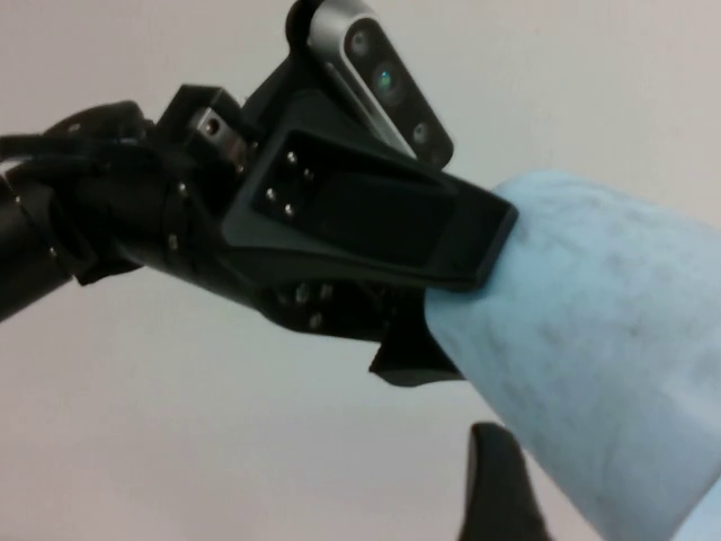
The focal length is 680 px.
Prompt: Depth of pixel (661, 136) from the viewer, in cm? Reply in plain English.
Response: The camera is separated from pixel (661, 136) by 63.4 cm.

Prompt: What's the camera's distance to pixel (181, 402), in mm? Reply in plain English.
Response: Pixel (181, 402) lies at roughly 699 mm from the camera.

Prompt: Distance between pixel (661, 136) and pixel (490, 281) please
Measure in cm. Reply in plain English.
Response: The real-world distance between pixel (661, 136) and pixel (490, 281) is approximately 54.2 cm.

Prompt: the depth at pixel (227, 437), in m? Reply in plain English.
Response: Measured from the camera, pixel (227, 437) is 0.706 m away.

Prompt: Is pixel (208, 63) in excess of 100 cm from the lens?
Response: Nope.

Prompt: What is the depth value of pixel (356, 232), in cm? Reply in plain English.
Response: Measured from the camera, pixel (356, 232) is 17.6 cm away.

